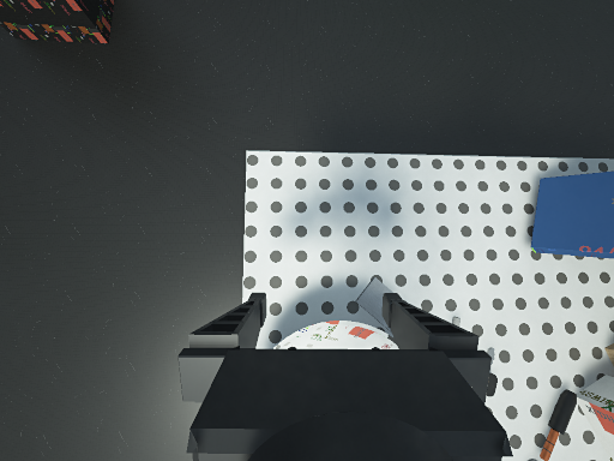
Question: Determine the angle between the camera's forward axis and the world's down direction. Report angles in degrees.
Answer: Around 10°

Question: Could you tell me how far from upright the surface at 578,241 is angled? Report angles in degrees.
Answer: Around 34°

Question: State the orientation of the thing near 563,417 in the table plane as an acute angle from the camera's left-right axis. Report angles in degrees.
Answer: Around 56°

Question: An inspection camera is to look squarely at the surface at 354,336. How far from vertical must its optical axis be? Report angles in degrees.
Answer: Around 50°

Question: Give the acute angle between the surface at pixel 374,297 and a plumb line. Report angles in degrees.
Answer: Around 90°

